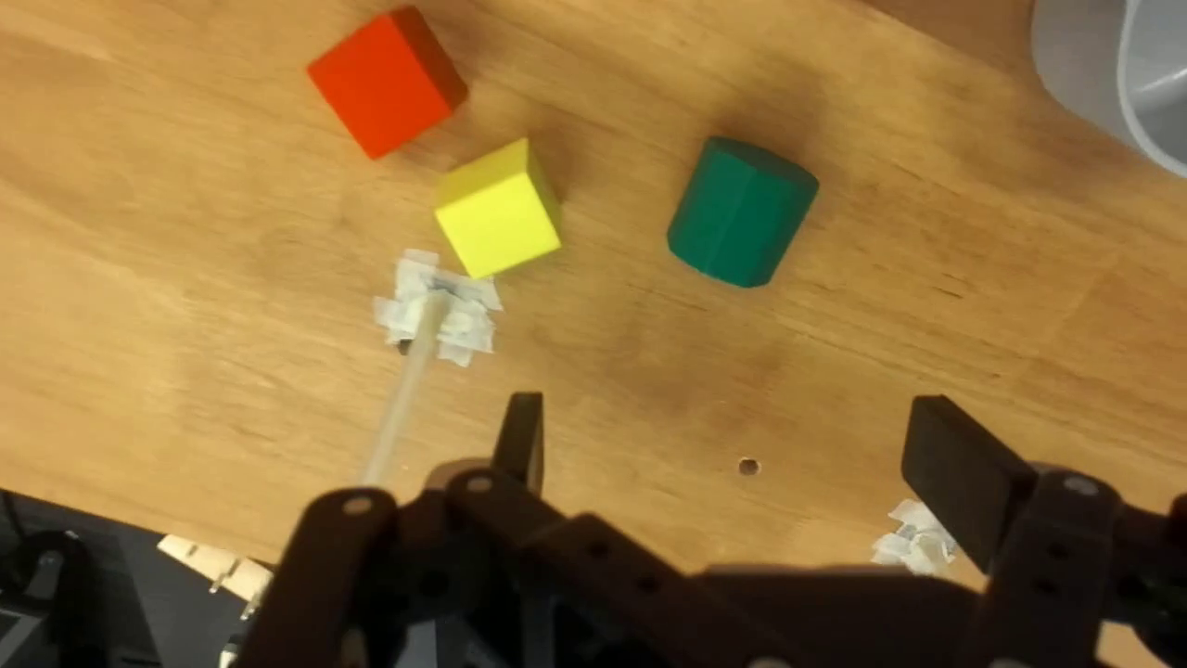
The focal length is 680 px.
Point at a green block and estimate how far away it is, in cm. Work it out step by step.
Position in the image: (742, 211)
Edges: (685, 190), (793, 238)
Span in pixels = √((793 - 685)² + (238 - 190)²) = 118 px
Actual span ≈ 3.8 cm
Depth = focal length × actual span / span in pixels = 680 × 3.8 / 118 = 21.9 cm
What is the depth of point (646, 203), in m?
0.249
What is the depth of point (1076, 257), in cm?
25.7
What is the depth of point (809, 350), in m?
0.279
